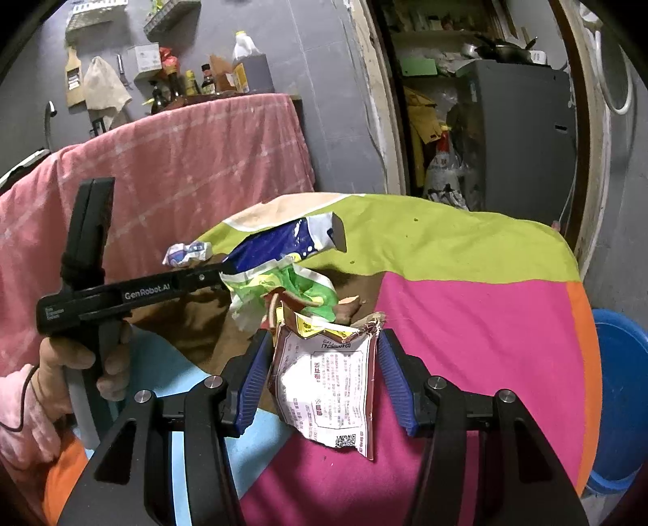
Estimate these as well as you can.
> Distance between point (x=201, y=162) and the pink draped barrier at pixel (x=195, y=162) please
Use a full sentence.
A straight line from point (x=201, y=162) to the pink draped barrier at pixel (x=195, y=162) would be 14 mm long.
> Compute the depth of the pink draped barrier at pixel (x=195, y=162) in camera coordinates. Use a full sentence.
From the lens, the pink draped barrier at pixel (x=195, y=162) is about 349 mm away.
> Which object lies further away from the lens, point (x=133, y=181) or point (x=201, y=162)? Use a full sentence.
Out of point (x=133, y=181) and point (x=201, y=162), the one further from the camera is point (x=201, y=162).
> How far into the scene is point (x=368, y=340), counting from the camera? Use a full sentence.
From the viewpoint of this photo, point (x=368, y=340) is 118 mm away.
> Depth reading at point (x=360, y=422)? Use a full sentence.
The distance from the camera to point (x=360, y=422) comes out to 104 mm.
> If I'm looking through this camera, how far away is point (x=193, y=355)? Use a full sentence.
Point (x=193, y=355) sits 175 mm from the camera.
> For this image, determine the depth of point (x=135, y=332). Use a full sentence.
Looking through the camera, point (x=135, y=332) is about 210 mm away.
